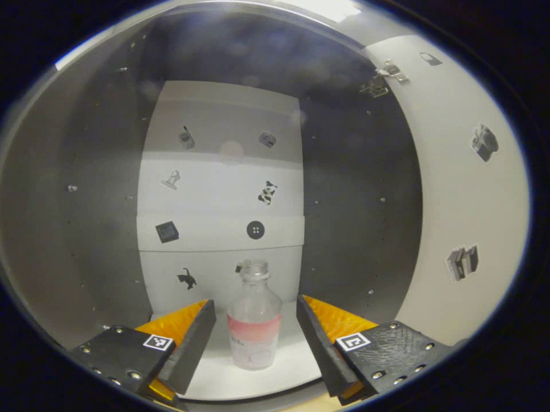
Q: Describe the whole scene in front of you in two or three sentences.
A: A clear plastic bottle with a pinkish-red band stands on a white surface between the two jaws of my gripper, which are black and orange. Behind it is a white panel with small dark pictures, including a button and a cat-like shape, flanked by dark grey panels. Another pale panel with more pictures curves along the right side.
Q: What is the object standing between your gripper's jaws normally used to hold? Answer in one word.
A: Liquid
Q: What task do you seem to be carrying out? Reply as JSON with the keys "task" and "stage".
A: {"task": "grasp the bottle", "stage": "gripper open around the bottle, not yet closed"}
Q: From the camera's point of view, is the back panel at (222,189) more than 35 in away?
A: nope
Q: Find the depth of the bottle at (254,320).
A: 6.0 in
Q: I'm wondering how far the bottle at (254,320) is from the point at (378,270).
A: 7.9 in
